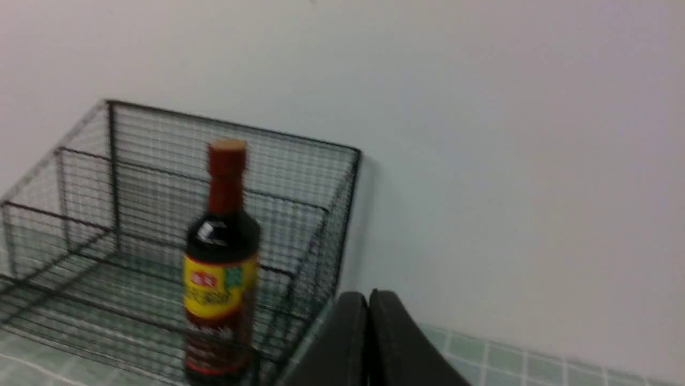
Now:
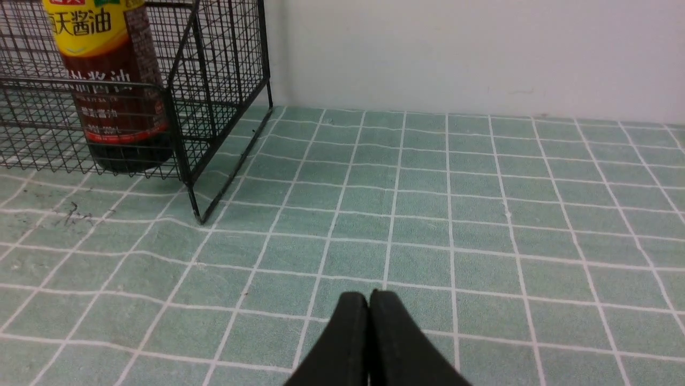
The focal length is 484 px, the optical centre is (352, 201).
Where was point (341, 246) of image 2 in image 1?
out of view
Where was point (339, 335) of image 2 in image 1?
on the gripper
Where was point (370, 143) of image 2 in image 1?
hidden
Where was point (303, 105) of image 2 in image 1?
hidden
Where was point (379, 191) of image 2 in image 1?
out of view
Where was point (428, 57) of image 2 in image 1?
[478, 302]
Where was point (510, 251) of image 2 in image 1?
out of view
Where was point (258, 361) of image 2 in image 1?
out of view
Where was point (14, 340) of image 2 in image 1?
out of view
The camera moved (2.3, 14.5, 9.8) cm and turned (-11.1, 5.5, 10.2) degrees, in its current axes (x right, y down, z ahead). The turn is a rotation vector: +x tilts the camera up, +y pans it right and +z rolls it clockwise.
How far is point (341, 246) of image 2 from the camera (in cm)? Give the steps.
Same point in image 1: out of view, so can't triangulate
Depth ≈ 38.3 cm
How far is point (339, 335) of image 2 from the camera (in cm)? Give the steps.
Same point in image 1: it moves with the camera, so can't triangulate
Depth ≈ 9.2 cm
